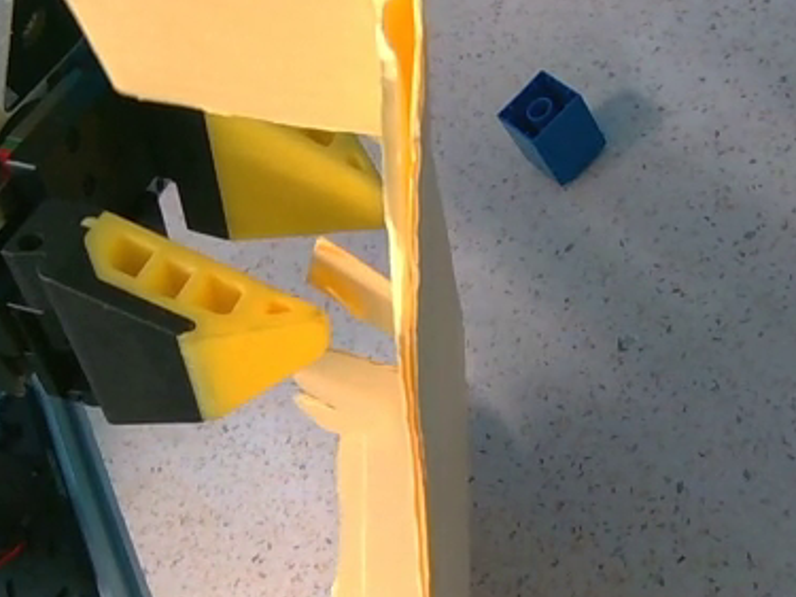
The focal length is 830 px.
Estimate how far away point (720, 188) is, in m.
0.383
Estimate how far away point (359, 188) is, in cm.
24.3
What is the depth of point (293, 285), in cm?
50.3
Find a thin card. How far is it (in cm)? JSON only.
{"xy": [408, 298], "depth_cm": 7.5}
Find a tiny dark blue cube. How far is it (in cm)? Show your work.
Position in the image: (550, 126)
Edges: (519, 91), (591, 163)
Size in the image = sqrt((591 - 519)**2 + (163 - 91)**2) = 102 px
Physical size ~ 5.1 cm
Distance from the camera = focal length * physical size / size in the image = 830 * 5.1 / 102 = 41.5 cm
